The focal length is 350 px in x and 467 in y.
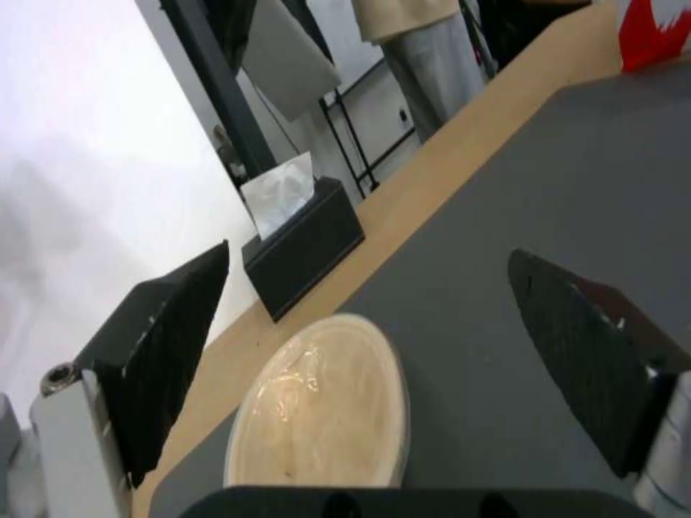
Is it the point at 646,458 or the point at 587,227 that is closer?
the point at 646,458

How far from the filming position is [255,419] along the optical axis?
32.3cm

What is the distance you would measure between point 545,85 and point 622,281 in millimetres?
475

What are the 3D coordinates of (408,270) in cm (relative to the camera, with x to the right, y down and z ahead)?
(8.8, 1.0, 48.0)

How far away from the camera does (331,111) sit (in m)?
2.78

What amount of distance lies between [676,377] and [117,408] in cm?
11.7

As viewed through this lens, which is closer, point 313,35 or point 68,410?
point 68,410

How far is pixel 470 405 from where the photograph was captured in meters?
0.29

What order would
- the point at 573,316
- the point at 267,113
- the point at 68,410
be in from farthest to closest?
1. the point at 267,113
2. the point at 573,316
3. the point at 68,410

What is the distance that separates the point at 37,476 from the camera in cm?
6.8

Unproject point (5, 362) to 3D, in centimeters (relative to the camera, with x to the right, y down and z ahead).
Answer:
(-61.7, 14.0, 62.6)

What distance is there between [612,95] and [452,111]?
781mm

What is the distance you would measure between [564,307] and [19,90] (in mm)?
798

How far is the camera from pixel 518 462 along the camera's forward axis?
243mm

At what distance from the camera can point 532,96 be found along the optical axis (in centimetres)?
66.1

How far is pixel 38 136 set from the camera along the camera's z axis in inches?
23.21

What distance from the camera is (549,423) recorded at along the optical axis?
249 mm

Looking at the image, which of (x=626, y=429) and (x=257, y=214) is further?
(x=257, y=214)

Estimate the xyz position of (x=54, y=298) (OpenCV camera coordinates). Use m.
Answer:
(-0.535, 0.054, 0.634)

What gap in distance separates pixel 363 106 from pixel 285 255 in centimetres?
241.4

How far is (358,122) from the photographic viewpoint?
2.83 m

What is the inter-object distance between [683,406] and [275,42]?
71.51 inches

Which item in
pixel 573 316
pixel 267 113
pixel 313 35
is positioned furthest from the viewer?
pixel 267 113
